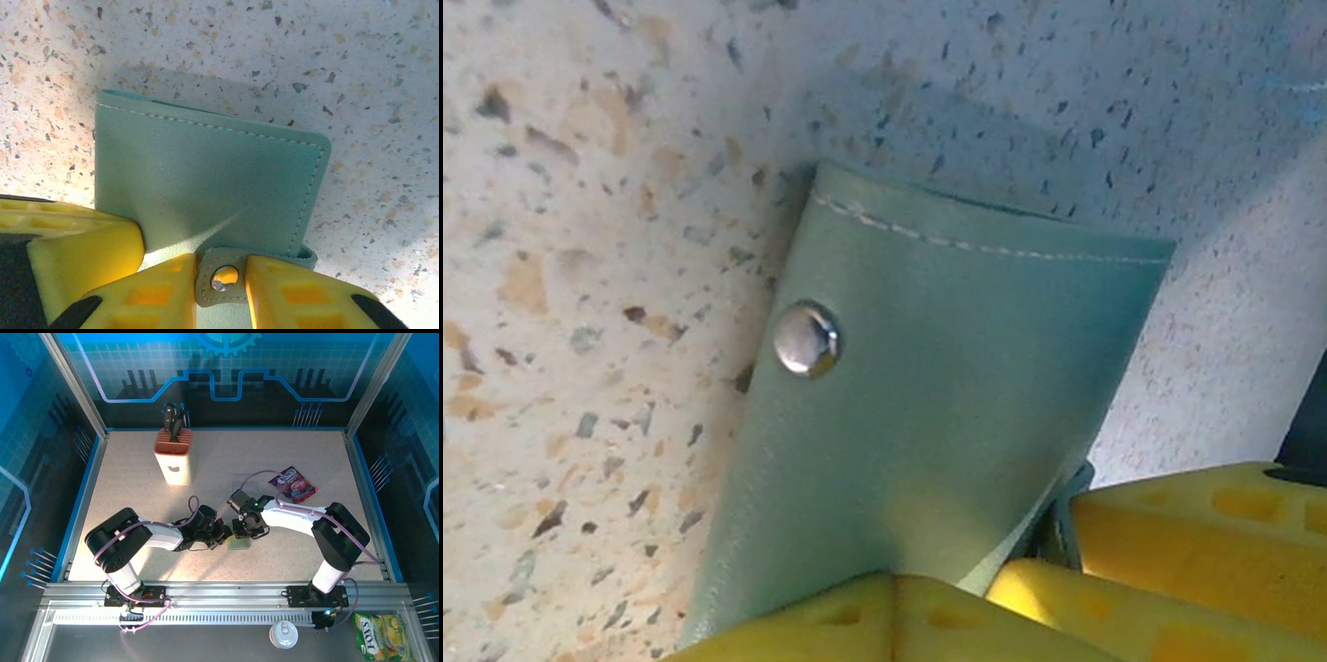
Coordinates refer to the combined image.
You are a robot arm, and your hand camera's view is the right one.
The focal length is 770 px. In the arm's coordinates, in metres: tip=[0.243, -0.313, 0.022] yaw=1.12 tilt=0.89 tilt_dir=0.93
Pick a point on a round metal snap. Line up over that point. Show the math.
Round metal snap: pixel (808, 339)
Spot straight below the gripper: (806, 556)
Error right in the image ≈ -0.005 m
Error up in the image ≈ 0.042 m
Image right, in the arm's axes = (cos(yaw), sin(yaw)) = (cos(1.12), sin(1.12)) = (0.436, 0.900)
Image up, in the arm's axes = (-sin(yaw), cos(yaw)) = (-0.900, 0.436)
Move = error right × image right + error up × image up = -0.005 × (0.436, 0.900) + 0.042 × (-0.900, 0.436) = (-0.040, 0.014) m
Target = tip + move = (0.243, -0.313) + (-0.040, 0.014) = (0.203, -0.299) m
Distance to move = √((-0.040)² + 0.014²) = 0.042 m
Lined up before moving (within 0.02 m)? 0.042 ≥ 0.02, so no
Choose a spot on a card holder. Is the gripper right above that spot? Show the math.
Card holder: pixel (940, 397)
Spot straight below the gripper: (806, 556)
Error right in the image ≈ 0.008 m
Error up in the image ≈ 0.029 m
Image right, in the arm's axes = (cos(yaw), sin(yaw)) = (cos(1.12), sin(1.12)) = (0.436, 0.900)
Image up, in the arm's axes = (-sin(yaw), cos(yaw)) = (-0.900, 0.436)
Move = error right × image right + error up × image up = 0.008 × (0.436, 0.900) + 0.029 × (-0.900, 0.436) = (-0.023, 0.020) m
Target = tip + move = (0.243, -0.313) + (-0.023, 0.020) = (0.220, -0.293) m
Distance to move = √((-0.023)² + 0.020²) = 0.030 m
Lined up (within 0.02 m)? 0.030 ≥ 0.02, so no
